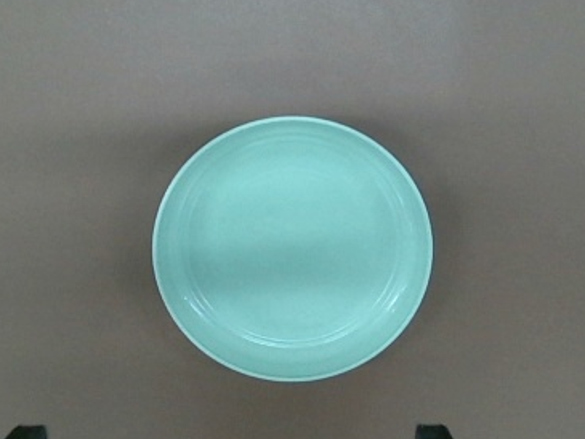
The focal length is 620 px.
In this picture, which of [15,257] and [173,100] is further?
[15,257]

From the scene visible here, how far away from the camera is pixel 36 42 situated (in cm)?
42.1

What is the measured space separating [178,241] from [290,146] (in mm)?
106

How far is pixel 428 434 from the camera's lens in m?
0.14

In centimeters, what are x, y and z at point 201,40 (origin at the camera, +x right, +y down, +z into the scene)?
(-6.3, -12.3, 42.4)

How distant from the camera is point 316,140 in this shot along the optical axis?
435 mm

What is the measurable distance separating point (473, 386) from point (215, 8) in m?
0.35

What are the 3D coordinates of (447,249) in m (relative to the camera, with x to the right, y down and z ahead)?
(0.116, 0.022, 0.469)

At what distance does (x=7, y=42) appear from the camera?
42.1 centimetres

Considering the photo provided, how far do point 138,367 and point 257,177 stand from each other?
0.18 meters

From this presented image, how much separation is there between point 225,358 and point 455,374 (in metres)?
0.18

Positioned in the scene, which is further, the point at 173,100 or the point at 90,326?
the point at 90,326

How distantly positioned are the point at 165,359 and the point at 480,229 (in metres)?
0.26

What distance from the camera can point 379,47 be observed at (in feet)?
1.40

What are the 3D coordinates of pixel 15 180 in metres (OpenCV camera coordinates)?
(-0.204, -0.029, 0.448)

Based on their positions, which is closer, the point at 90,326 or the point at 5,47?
the point at 5,47

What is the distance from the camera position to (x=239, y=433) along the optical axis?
0.51m

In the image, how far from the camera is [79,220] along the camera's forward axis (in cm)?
45.7

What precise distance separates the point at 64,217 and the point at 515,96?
1.106 feet

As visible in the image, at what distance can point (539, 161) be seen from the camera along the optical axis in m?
0.45

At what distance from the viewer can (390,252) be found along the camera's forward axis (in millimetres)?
459
